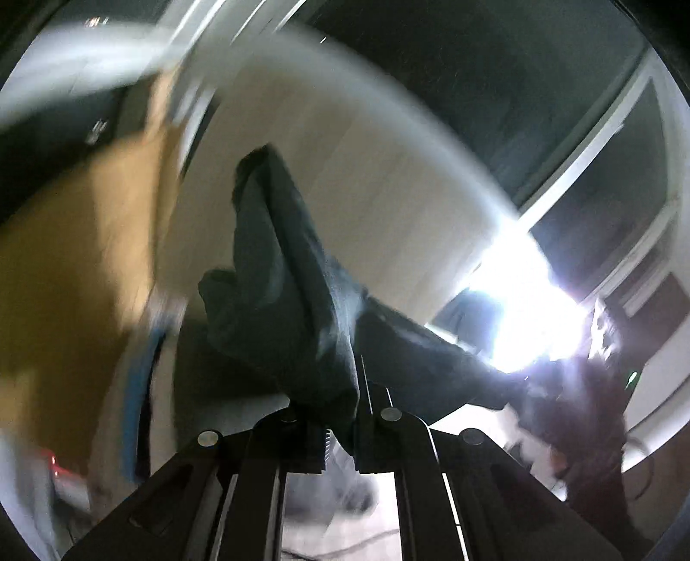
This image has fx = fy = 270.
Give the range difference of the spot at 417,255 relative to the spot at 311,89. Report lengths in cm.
19.4 centimetres
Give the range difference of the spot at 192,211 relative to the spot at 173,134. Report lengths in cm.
7.0 centimetres
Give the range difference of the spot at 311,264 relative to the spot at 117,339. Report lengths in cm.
-19.7 centimetres
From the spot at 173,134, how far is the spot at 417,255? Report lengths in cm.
45.4 centimetres
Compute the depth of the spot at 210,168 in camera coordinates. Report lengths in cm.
30.5 centimetres
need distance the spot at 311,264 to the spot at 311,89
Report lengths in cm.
31.7 centimetres
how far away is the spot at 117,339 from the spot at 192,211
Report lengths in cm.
23.0 centimetres
